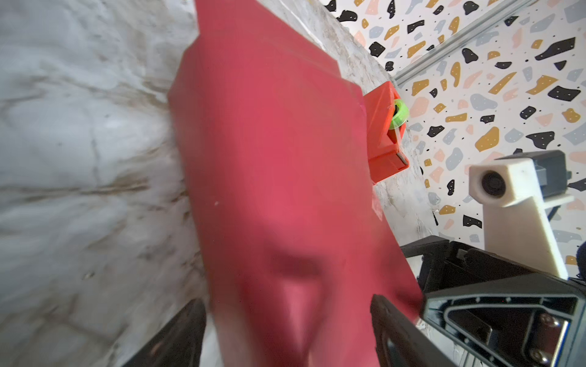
Before approaching the green tape roll, the arm must first move 18.3 cm right and 4.7 cm up.
Along the tool axis, the green tape roll sits beyond the tool tip by 27.7 cm.
